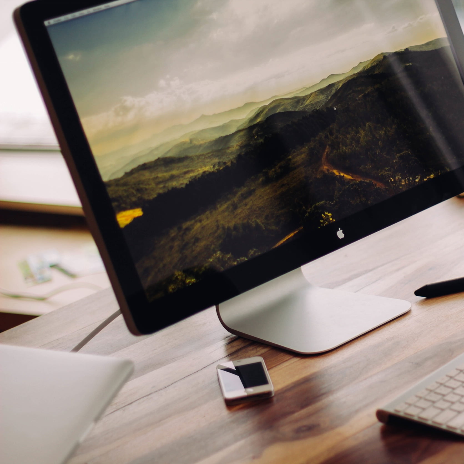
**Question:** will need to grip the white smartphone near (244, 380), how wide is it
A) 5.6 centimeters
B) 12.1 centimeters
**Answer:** A)

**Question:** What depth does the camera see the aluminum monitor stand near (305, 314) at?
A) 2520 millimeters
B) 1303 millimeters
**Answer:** B)

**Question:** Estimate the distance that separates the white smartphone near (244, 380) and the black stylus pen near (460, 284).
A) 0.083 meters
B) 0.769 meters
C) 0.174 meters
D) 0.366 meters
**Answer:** D)

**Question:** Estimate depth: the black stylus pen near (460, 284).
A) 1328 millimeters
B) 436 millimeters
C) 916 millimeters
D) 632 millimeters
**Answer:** A)

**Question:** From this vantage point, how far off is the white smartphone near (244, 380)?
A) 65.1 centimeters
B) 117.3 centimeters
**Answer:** B)

